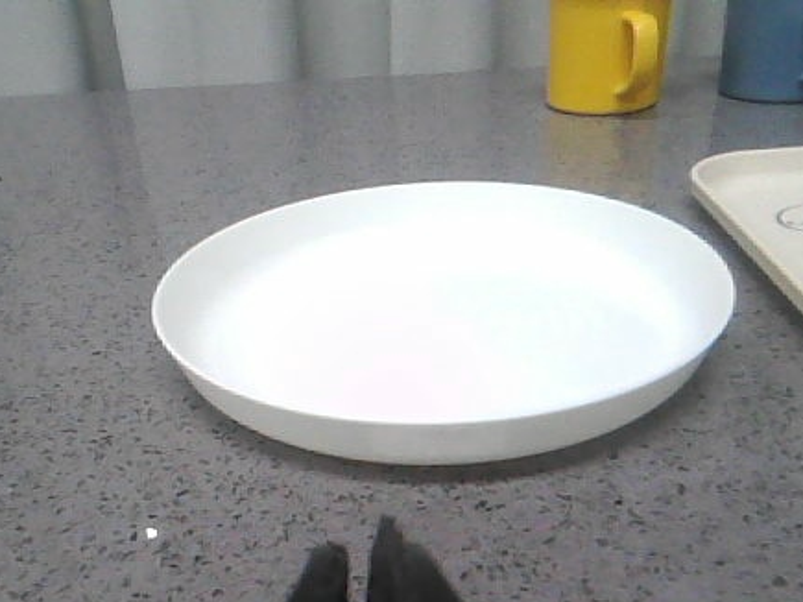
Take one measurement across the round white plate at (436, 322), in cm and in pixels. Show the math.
True span ≈ 16.8 cm
Edge pixels: (154, 323), (726, 323)
Apparent span = 726 - 154 = 572 px
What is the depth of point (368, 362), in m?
0.29
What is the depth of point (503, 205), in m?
0.37
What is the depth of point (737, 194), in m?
0.40
